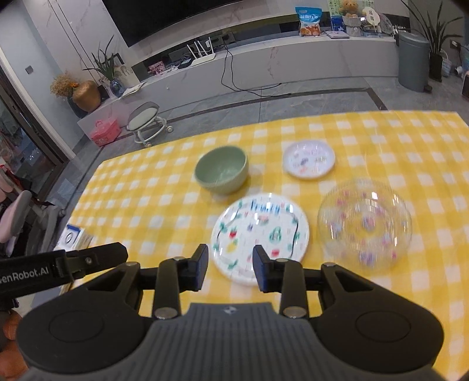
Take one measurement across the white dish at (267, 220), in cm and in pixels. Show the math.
Real size ≈ 15.1 cm
Opposite edges: (213, 260), (303, 212)
Apparent size = √((303 - 213)² + (260 - 212)²) = 102 px
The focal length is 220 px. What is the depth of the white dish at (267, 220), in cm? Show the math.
Depth = focal length × real size / apparent size = 220 × 15.1 / 102 = 32.6 cm
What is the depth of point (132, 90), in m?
1.660
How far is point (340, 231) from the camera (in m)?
0.285
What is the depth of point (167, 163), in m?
0.527
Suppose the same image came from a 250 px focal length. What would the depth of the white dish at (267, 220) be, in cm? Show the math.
Depth = focal length × real size / apparent size = 250 × 15.1 / 102 = 37.0 cm
